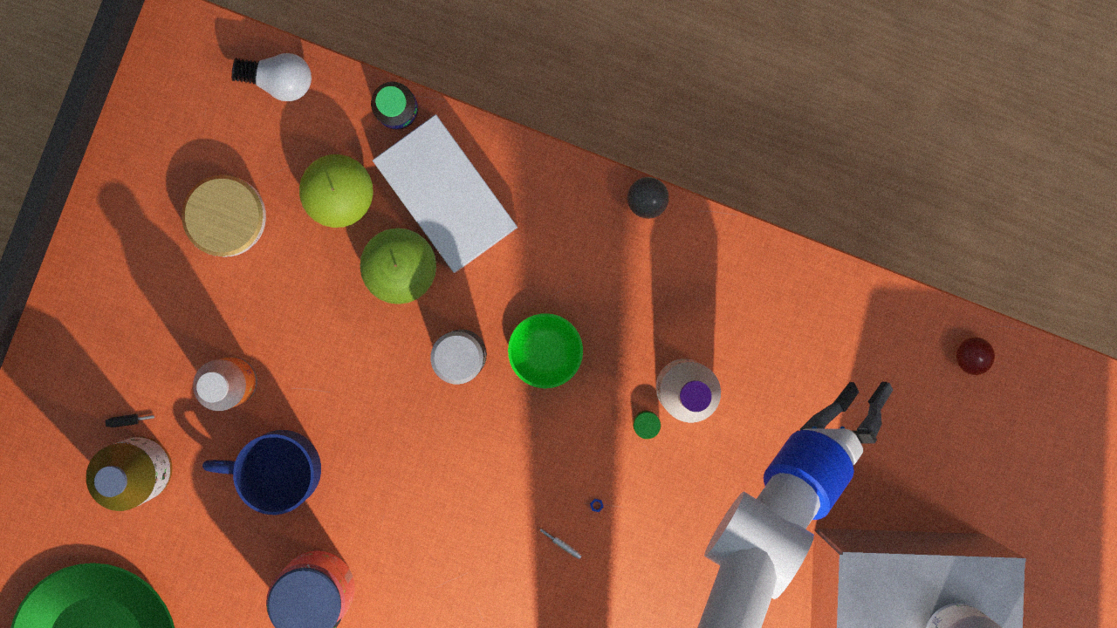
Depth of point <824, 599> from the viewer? 256 centimeters.
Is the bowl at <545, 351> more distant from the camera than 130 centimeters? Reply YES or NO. YES.
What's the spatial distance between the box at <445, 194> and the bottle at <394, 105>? 12 centimeters.
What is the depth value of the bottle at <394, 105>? 257 centimeters.
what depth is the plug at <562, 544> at 268 centimeters.
